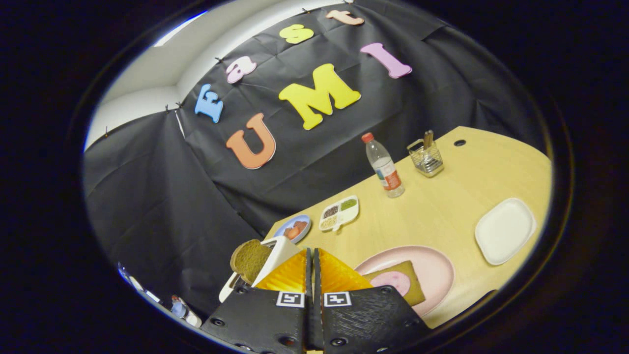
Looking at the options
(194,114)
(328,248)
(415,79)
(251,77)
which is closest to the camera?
(328,248)

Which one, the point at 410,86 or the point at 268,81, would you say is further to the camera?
the point at 268,81

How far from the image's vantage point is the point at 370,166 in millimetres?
817

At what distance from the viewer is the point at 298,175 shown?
2.889 feet

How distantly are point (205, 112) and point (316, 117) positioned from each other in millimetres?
803

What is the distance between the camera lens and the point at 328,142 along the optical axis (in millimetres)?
809

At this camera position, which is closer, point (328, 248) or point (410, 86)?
point (328, 248)

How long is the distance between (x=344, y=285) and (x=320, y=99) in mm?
868

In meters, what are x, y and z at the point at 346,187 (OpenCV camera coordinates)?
(0.152, 0.051, 0.870)

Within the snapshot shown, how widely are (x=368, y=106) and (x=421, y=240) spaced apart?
0.735 metres

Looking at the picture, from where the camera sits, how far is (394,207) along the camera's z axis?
44.2 centimetres

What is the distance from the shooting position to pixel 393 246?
0.308 meters

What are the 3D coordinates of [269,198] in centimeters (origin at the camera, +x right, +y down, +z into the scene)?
(-30.3, 13.5, 92.8)

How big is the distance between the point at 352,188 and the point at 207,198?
87.0cm

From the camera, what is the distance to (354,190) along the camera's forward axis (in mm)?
730

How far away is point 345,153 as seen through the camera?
813 millimetres

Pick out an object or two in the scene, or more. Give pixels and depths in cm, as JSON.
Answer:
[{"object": "brown bread slice", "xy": [249, 259], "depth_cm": 22.4}, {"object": "small compartment dish", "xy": [339, 212], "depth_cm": 58.2}, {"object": "white toaster", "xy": [278, 250], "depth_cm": 25.3}, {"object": "blue plate", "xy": [293, 228], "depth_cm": 64.1}, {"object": "pink plate", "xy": [432, 268], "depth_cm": 17.0}, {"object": "round pink slice", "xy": [393, 281], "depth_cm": 19.2}]

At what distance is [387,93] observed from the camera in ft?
2.163
